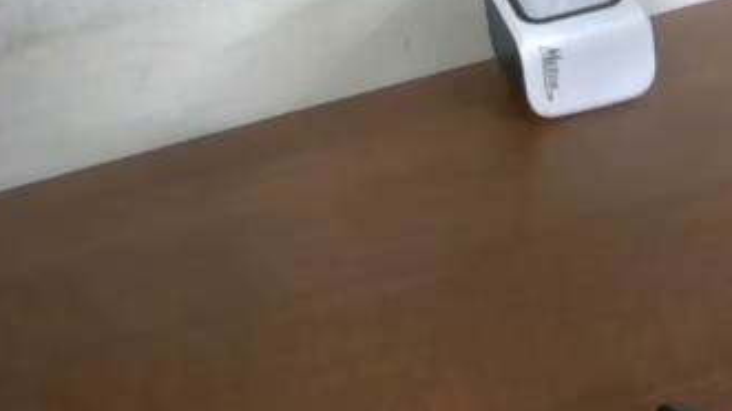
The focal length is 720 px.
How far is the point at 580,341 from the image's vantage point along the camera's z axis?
343 millimetres

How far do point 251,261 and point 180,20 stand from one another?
0.247 meters

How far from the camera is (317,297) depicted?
1.341 feet

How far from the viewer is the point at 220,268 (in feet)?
1.480

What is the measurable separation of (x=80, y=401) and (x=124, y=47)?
326mm

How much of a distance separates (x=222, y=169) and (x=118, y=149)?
0.418 feet

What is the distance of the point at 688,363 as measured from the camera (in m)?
0.321

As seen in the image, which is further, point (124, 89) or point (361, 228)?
point (124, 89)

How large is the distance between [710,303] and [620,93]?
0.698 ft

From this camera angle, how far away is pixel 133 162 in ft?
2.017

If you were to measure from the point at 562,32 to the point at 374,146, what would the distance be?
0.505 feet

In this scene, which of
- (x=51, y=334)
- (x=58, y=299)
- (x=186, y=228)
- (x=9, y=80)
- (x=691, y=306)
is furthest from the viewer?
(x=9, y=80)

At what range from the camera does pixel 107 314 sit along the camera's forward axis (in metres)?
0.433

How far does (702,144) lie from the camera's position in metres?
0.462

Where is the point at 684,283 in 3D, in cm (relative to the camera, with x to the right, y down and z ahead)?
(15.1, 3.8, 36.1)

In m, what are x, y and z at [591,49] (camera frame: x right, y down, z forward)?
(0.151, -0.106, 0.502)

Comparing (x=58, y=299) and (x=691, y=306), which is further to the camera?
(x=58, y=299)

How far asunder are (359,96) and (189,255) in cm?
23.7

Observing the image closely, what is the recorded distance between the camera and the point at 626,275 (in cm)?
37.5

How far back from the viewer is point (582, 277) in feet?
1.246

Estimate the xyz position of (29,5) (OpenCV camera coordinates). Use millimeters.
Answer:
(-274, -163, 556)

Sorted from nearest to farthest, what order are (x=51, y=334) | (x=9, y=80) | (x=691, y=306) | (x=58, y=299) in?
(x=691, y=306) < (x=51, y=334) < (x=58, y=299) < (x=9, y=80)

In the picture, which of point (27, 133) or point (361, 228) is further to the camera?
point (27, 133)
